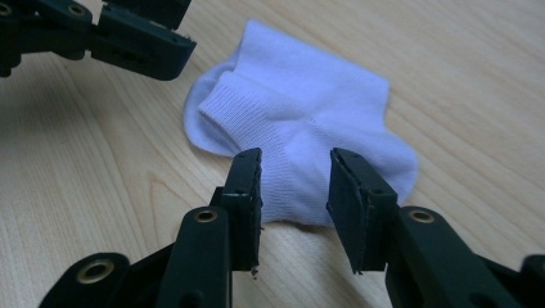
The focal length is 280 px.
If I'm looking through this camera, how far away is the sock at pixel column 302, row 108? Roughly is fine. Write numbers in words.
Thirteen centimetres
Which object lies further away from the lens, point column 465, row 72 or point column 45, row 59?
Point column 45, row 59
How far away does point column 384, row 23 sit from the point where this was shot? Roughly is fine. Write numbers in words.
Nineteen centimetres
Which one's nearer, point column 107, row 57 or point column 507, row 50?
Point column 107, row 57
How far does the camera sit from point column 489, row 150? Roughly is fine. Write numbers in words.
Thirteen centimetres
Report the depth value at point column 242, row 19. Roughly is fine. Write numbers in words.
Twenty centimetres
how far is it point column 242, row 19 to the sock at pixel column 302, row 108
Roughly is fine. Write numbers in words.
Eleven centimetres
